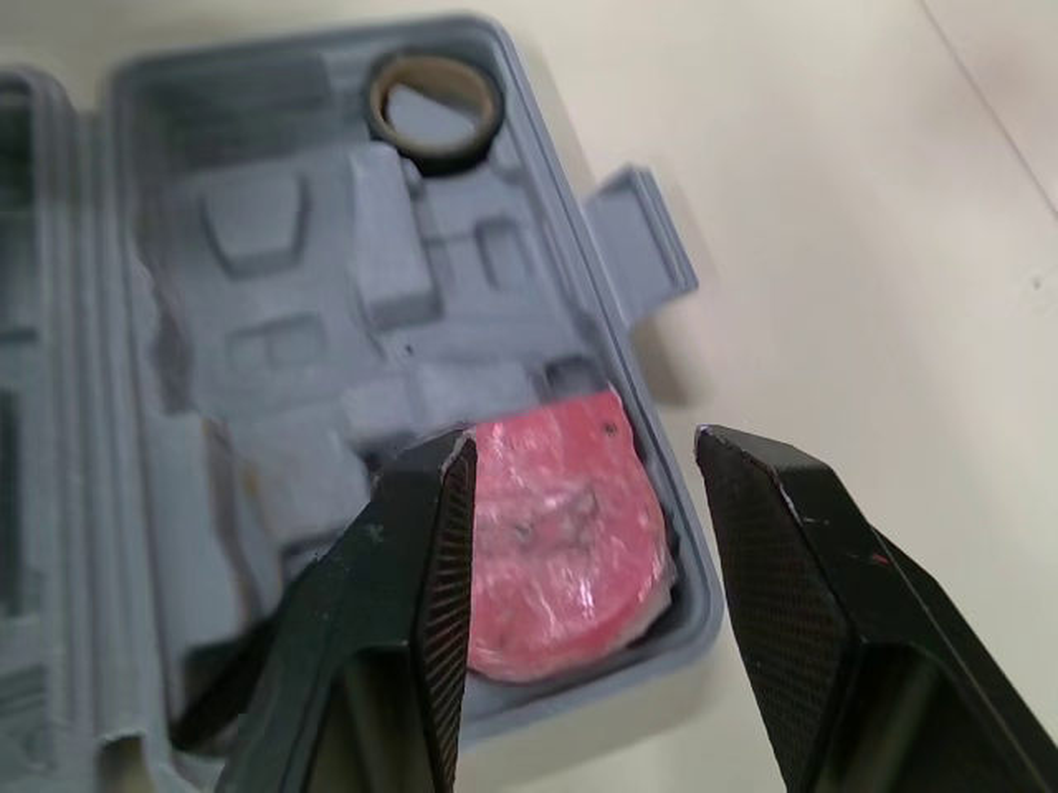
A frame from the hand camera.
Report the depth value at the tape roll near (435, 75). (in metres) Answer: Roughly 0.202 m
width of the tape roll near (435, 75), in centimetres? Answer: Roughly 3.9 cm
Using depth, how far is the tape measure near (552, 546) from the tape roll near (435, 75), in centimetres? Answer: Roughly 15.0 cm
